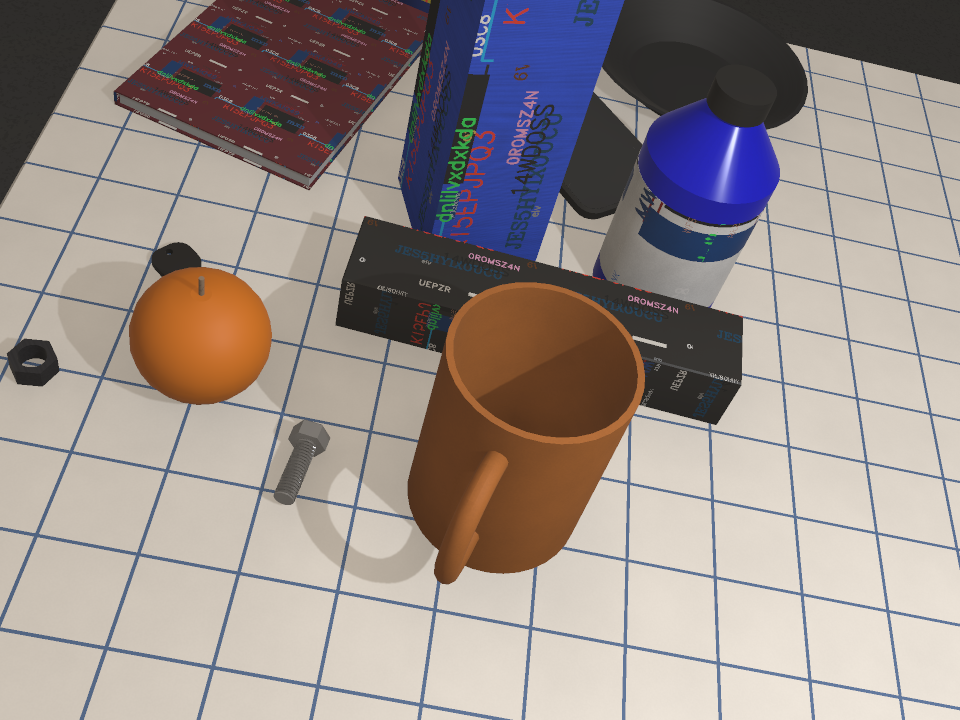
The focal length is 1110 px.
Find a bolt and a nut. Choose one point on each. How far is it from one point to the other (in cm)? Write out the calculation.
Bolt: at (300, 458), depth ≈ 49.9 cm
Nut: at (32, 352), depth ≈ 51.5 cm
Gap across the image ≈ 13.6 cm
Depth gap = 51.5 - 49.9 = 1.6 cm
Distance = √(gap across the image² + depth gap²) = √(13.6² + 1.6²) = 13.7 cm
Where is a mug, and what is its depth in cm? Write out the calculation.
Pixel: (530, 386)
Edge pixels: (488, 572), (565, 288)
Size in the image = √((565 - 488)² + (572 - 288)²) = 294 px
Physical size ≈ 13.1 cm
Distance = focal length × physical size / size in the image = 1110 × 13.1 / 294 = 49.5 cm
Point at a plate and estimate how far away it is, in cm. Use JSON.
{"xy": [691, 51], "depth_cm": 77.6}
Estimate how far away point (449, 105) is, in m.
0.532
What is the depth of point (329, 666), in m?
0.455
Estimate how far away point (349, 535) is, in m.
0.494
